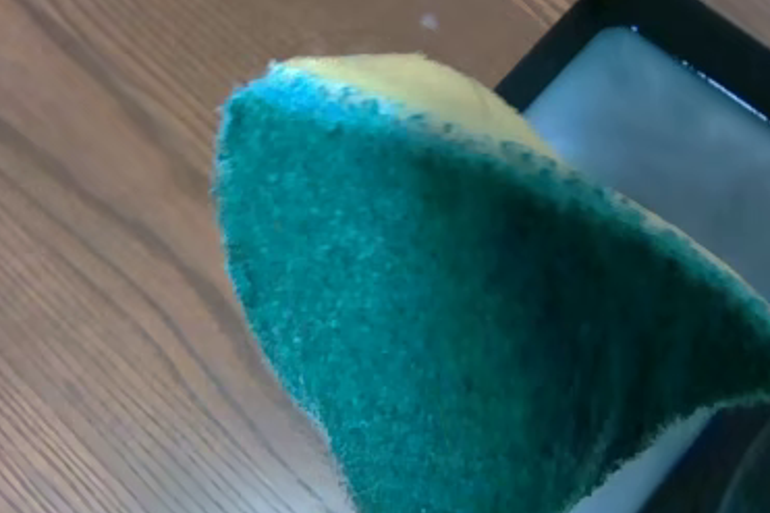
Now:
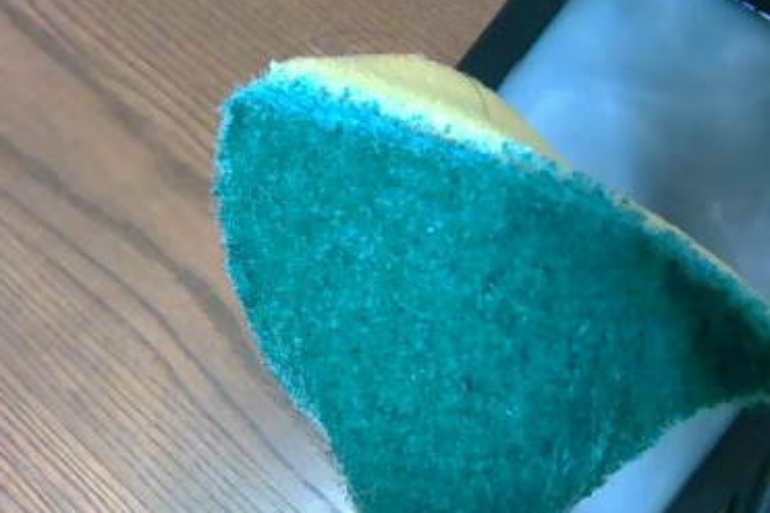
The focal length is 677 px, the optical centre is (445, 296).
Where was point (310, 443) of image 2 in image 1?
[306, 443]
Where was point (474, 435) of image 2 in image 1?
moved
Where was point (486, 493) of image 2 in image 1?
moved
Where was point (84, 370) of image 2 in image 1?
[81, 361]
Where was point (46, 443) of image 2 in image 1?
[35, 431]
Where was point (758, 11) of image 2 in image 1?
[730, 94]
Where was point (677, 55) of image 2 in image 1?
[658, 122]
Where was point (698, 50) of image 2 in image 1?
[676, 120]
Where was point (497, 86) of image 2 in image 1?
hidden
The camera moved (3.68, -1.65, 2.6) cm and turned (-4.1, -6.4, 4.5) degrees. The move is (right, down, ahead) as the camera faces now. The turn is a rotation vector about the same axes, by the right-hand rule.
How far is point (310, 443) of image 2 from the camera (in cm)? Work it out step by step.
Same point in image 1: (306, 443)
Lens distortion: small
Without the rotation = (306, 443) rotated by (4.1, 6.4, -4.5) degrees = (394, 398)
Shift in x = 394 - 310 = 84 px
Pixels from centre = 394 - 445 = -51 px
Depth = (focal length * move right - pixels from centre * move ahead) / shift = (677 * 3.68 - (-51) * 2.6) / 84 = (2491.36 - (-132.6)) / 84 = 2623.96 / 84 = 31.2 cm
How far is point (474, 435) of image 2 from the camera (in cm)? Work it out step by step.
Same point in image 1: it moved, so can't triangulate
Depth ≈ 6.6 cm
